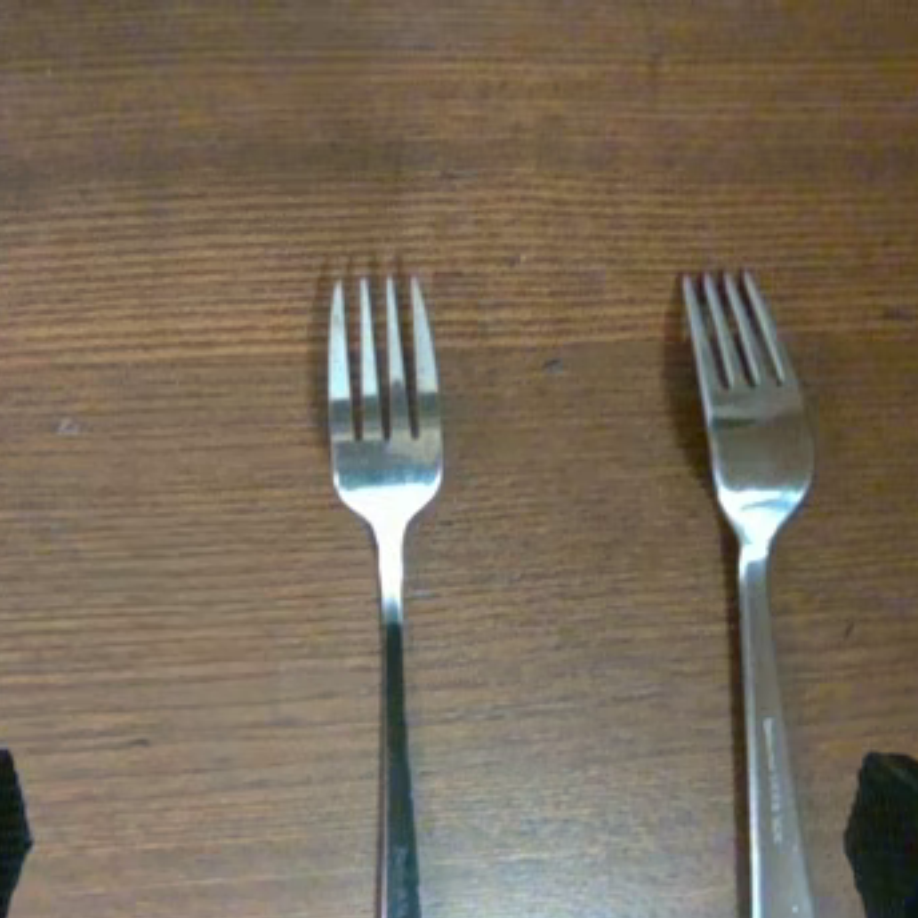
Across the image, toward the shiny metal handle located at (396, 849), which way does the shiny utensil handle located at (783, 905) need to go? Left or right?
left
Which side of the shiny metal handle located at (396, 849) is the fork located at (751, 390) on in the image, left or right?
right
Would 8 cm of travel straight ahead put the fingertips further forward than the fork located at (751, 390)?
no
